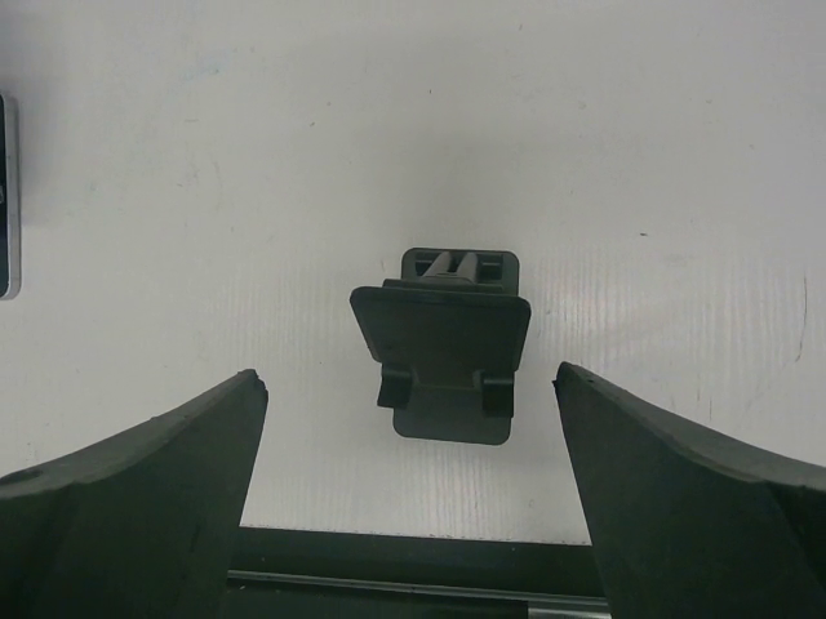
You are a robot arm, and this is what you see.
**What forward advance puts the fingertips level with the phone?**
20.9cm.

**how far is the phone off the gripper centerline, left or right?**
Left by 28.2cm.

